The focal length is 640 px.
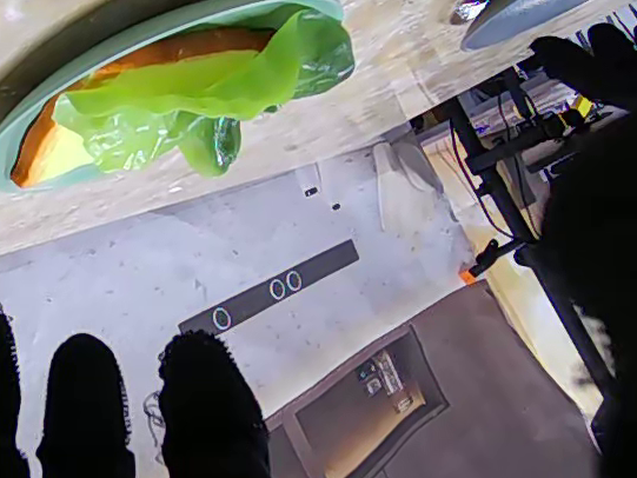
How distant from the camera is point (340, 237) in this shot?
1.081 metres

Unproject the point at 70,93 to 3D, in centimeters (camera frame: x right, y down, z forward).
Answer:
(-9.4, -5.6, 23.2)

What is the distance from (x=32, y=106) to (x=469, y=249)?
1.187 m

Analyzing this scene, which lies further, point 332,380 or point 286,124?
point 332,380

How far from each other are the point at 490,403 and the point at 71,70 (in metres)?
1.096

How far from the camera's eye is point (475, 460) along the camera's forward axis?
3.678ft

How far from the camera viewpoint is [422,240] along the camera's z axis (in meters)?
1.248

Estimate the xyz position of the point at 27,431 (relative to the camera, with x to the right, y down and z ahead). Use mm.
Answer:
(-286, 196, 596)

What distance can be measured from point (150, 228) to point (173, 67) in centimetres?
55.9

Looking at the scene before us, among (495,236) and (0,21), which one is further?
(495,236)

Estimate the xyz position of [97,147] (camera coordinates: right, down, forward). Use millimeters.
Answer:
(-93, -39, 263)

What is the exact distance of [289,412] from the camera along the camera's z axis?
87.0 centimetres

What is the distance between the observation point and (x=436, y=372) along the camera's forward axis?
1.135 meters

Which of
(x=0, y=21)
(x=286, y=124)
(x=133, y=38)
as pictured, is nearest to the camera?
(x=0, y=21)

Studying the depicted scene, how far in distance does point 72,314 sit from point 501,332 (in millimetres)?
861

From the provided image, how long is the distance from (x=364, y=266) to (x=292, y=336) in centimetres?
22.4

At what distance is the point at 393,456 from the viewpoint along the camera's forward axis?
0.992 meters

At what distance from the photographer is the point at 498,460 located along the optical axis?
1.161 m

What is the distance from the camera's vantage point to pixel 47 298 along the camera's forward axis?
2.143 feet

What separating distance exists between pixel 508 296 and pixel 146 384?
852mm

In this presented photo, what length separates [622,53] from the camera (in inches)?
18.28

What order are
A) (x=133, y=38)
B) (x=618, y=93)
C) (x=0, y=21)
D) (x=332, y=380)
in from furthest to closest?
1. (x=332, y=380)
2. (x=618, y=93)
3. (x=133, y=38)
4. (x=0, y=21)

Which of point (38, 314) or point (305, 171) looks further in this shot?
point (305, 171)
